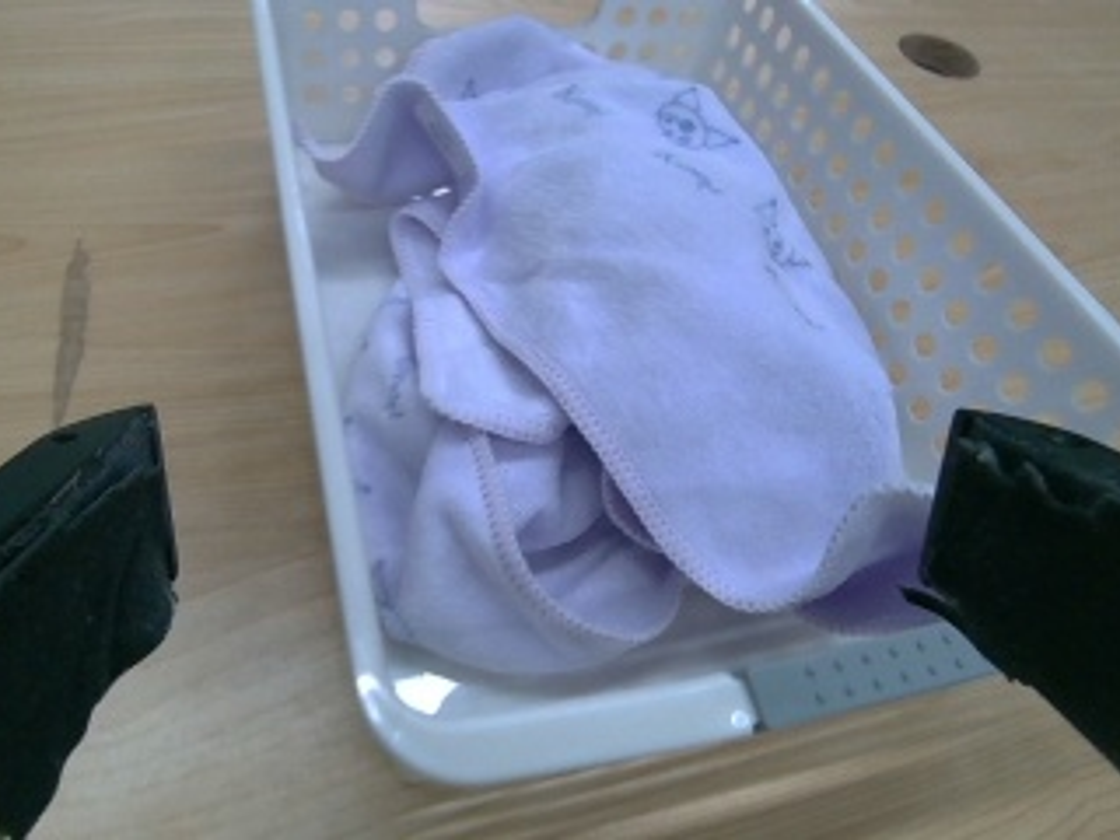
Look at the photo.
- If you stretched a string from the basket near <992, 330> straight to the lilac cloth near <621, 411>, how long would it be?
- Measured point to point, the basket near <992, 330> and the lilac cloth near <621, 411> are 124 mm apart.
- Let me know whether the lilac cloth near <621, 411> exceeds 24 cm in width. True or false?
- False.
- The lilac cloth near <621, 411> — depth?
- From the viewpoint of this photo, the lilac cloth near <621, 411> is 201 mm away.
